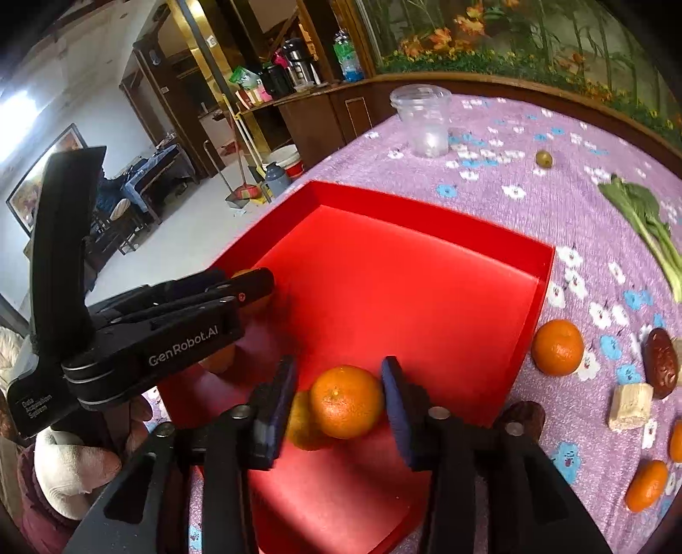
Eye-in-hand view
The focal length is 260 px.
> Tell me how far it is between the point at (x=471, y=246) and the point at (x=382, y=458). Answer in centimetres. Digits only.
15.4
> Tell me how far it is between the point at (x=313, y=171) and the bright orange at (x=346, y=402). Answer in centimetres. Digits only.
30.1
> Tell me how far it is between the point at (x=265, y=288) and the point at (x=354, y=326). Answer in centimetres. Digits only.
6.3
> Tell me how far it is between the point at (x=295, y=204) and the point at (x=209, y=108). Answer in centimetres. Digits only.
488.9
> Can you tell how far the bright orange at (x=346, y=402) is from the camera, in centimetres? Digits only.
10.1
